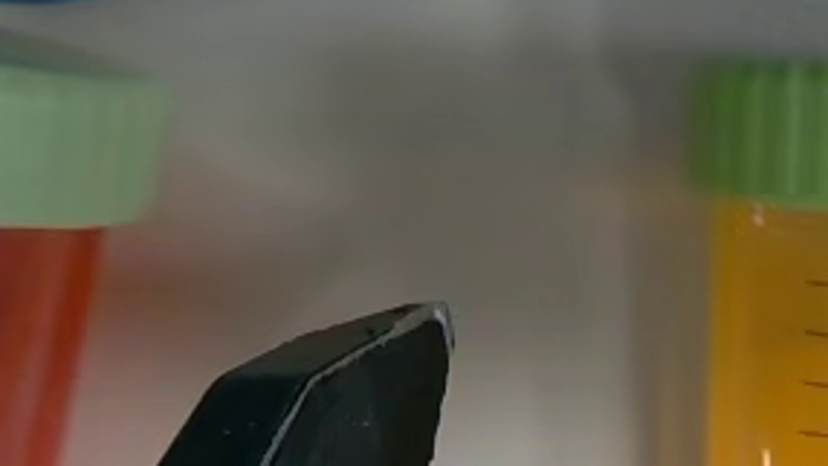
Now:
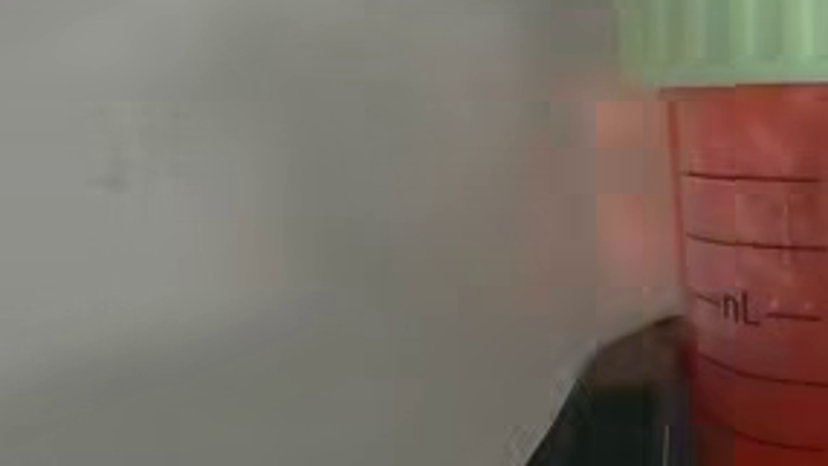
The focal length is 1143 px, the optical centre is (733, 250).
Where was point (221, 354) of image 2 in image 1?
out of view
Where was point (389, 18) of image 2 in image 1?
out of view
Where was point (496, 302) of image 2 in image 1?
out of view
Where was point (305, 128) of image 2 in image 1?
out of view
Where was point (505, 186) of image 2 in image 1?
out of view
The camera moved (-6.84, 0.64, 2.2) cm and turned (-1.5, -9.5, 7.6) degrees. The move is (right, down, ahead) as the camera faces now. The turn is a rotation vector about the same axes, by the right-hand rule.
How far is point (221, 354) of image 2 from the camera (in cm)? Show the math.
Match in image 1: out of view, so can't triangulate
Estimated depth ≈ 10.1 cm
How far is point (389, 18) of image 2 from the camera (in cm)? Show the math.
Match in image 1: out of view, so can't triangulate
Estimated depth ≈ 9.7 cm
